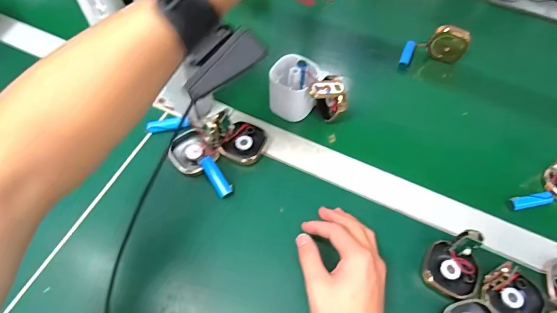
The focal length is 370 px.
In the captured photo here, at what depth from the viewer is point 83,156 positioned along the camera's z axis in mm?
248

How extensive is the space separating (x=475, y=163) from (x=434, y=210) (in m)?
0.463

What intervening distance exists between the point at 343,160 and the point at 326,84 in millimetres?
96

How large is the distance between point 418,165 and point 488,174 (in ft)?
0.535

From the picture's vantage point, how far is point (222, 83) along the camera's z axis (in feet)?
0.948

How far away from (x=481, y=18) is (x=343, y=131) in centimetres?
41.9

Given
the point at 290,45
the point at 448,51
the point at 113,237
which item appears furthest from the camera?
the point at 290,45

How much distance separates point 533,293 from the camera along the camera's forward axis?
0.365 m

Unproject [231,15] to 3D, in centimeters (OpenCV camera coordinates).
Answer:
(-8.3, -25.3, 64.9)

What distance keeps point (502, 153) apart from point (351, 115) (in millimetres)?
379

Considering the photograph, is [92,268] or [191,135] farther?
[191,135]

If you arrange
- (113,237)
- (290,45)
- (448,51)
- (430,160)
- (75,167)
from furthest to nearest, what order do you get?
(430,160) > (290,45) > (448,51) > (113,237) > (75,167)

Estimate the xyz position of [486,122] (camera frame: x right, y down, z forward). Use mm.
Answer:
(461, -75, 796)

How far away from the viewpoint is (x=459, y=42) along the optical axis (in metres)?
0.515

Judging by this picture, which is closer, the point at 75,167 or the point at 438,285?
the point at 75,167

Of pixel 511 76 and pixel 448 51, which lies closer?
pixel 448 51

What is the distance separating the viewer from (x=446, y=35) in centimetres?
51.5

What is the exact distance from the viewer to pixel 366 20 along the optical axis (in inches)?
36.56

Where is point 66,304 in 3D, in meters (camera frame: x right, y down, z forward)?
(-0.213, 0.149, 0.375)

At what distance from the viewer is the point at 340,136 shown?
3.322 feet

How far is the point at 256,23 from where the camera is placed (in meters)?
0.678

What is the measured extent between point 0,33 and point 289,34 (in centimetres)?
48.1

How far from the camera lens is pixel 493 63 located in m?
0.783
